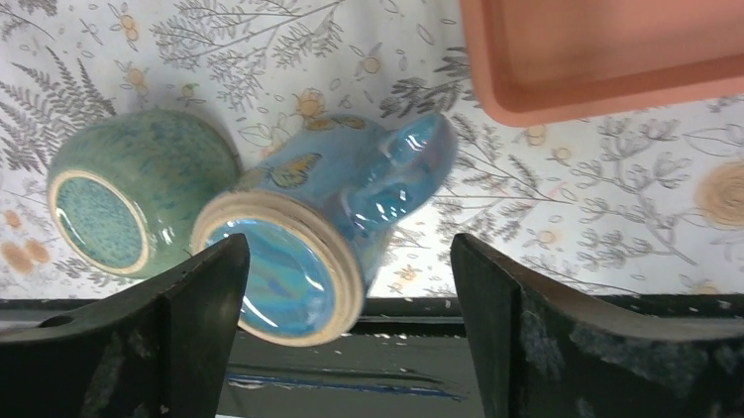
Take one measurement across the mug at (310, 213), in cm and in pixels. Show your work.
Physical size ≈ 13.0 cm
Opposite edges: (240, 325), (370, 120)
Size in pixels = √((370 − 240)² + (325 − 120)²) = 243 px
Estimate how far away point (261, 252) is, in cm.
18.6
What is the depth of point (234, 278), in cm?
13.3
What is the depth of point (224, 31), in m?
0.266
